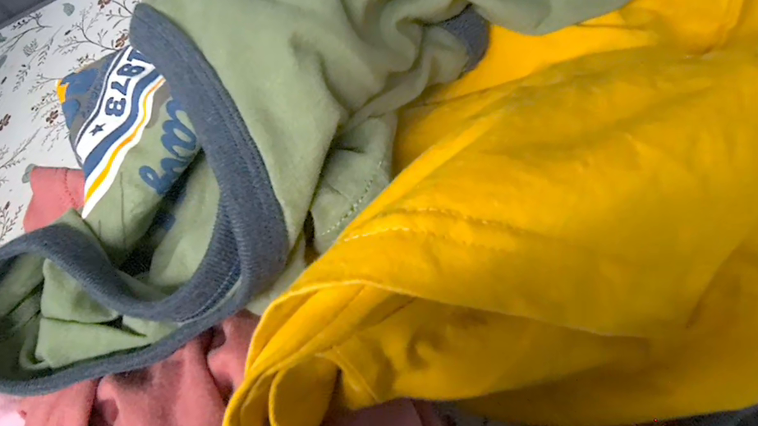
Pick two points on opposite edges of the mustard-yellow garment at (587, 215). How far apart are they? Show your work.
Real size ≈ 14.5 cm
Endpoints: (533, 37), (650, 420)
Apparent size = √((650 − 533)² + (420 − 37)²) = 400 px
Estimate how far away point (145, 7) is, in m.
0.22
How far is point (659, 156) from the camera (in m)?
0.15
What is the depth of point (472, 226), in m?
0.14
